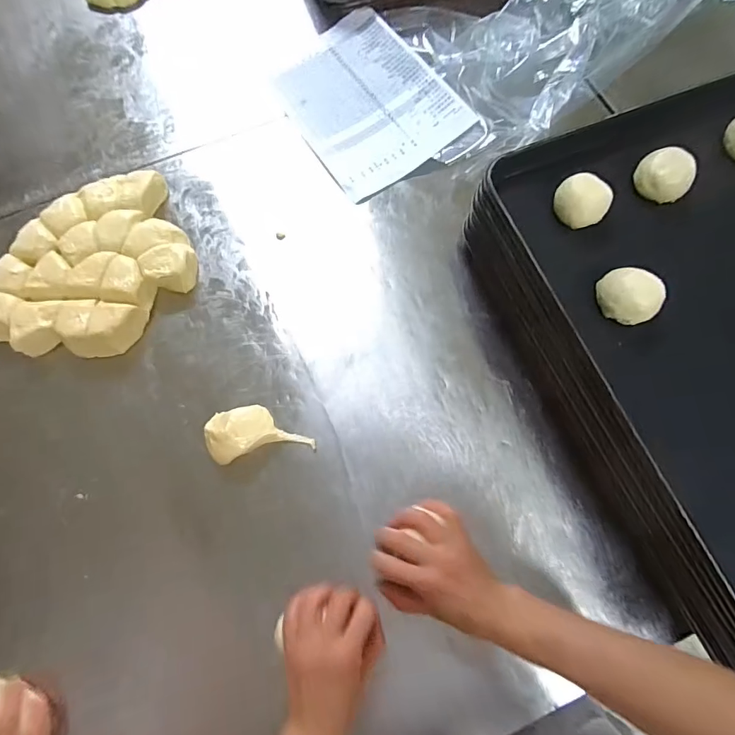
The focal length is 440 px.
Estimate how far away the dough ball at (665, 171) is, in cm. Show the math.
Endpoints: (632, 175), (696, 175)
True size ≈ 7.1 cm
Size in the image = 696 − 632 = 64 px
Distance from the camera = focal length × true size / size in the image = 440 × 7.1 / 64 = 48.8 cm
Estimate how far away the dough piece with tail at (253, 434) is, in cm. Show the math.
Endpoints: (211, 457), (313, 439)
True size ≈ 11.9 cm
Size in the image = √((313 − 211)² + (457 − 439)²) = 104 px
Distance from the camera = focal length × true size / size in the image = 440 × 11.9 / 104 = 50.3 cm
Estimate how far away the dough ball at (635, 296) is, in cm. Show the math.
Endpoints: (594, 294), (667, 294)
True size ≈ 7.5 cm
Size in the image = 667 − 594 = 73 px
Distance from the camera = focal length × true size / size in the image = 440 × 7.5 / 73 = 45.2 cm
